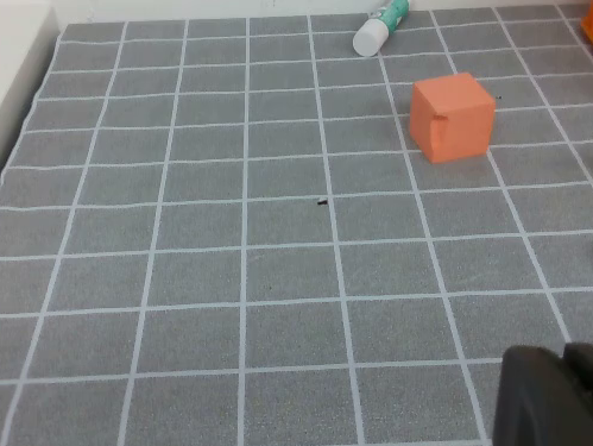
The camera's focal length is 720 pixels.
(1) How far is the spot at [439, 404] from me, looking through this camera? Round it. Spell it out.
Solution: Twelve inches
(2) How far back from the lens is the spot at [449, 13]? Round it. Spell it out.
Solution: Twenty-two inches
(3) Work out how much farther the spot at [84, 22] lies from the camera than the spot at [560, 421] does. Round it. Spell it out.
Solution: Twenty inches
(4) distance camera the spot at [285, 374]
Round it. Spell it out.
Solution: Twelve inches
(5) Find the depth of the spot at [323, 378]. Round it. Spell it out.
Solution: Twelve inches
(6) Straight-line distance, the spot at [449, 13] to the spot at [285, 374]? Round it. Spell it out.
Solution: Fourteen inches
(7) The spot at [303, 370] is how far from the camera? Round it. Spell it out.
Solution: Twelve inches
